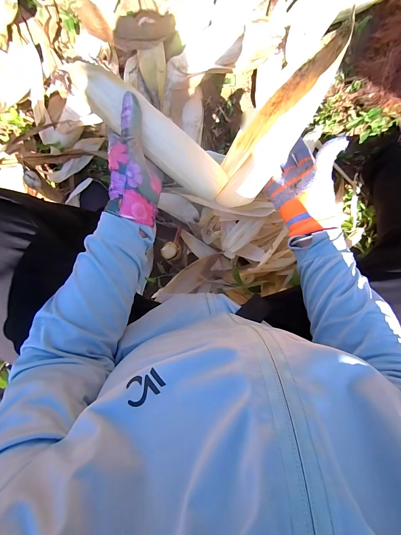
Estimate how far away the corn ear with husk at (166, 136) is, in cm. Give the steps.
Edge pixels: (70, 77), (353, 27)
Actual span ≈ 36.4 cm
Span in the image = √((353 − 70)² + (77 − 27)²) = 287 px
Focal length ≈ 250 px
Depth = focal length × actual span ÷ span in the image = 250 × 36.4 ÷ 287 = 31.7 cm
